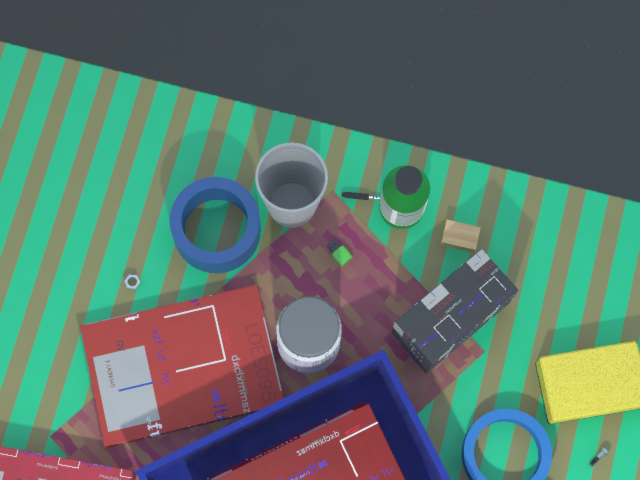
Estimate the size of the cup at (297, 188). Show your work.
True size ≈ 8.9 cm
Opposite edges: (275, 147), (312, 216)
Size in the image = √((312 − 275)² + (216 − 147)²) = 78 px
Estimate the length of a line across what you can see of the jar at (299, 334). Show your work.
True size ≈ 6.8 cm
Opposite edges: (277, 334), (340, 334)
Size in the image = 340 − 277 = 63 px
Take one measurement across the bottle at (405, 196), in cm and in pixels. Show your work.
True size ≈ 5.1 cm
Opposite edges: (382, 191), (426, 202)
Size in the image = √((426 − 382)² + (202 − 191)²) = 45 px
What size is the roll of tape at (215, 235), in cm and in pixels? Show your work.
True size ≈ 11.0 cm
Opposite edges: (215, 177), (215, 272)
Size in the image = 272 − 177 = 95 px
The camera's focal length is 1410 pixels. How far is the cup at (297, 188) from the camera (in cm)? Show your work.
Distance = focal length × true size / size in the image = 1410 × 8.9 / 78 = 160.9 cm
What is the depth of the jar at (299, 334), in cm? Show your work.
Distance = focal length × true size / size in the image = 1410 × 6.8 / 63 = 152.2 cm
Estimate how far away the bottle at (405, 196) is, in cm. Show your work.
Distance = focal length × true size / size in the image = 1410 × 5.1 / 45 = 159.8 cm
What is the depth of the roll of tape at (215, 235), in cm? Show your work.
Distance = focal length × true size / size in the image = 1410 × 11.0 / 95 = 163.3 cm
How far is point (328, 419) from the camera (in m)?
1.56
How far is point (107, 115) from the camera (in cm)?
169.8
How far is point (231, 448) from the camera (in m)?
1.60
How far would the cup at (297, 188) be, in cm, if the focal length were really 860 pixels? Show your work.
Distance = focal length × true size / size in the image = 860 × 8.9 / 78 = 98.1 cm
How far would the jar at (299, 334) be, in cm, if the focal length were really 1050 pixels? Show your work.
Distance = focal length × true size / size in the image = 1050 × 6.8 / 63 = 113.3 cm
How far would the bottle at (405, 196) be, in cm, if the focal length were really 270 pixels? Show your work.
Distance = focal length × true size / size in the image = 270 × 5.1 / 45 = 30.6 cm
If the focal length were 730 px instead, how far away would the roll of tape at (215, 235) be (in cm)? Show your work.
Distance = focal length × true size / size in the image = 730 × 11.0 / 95 = 84.5 cm
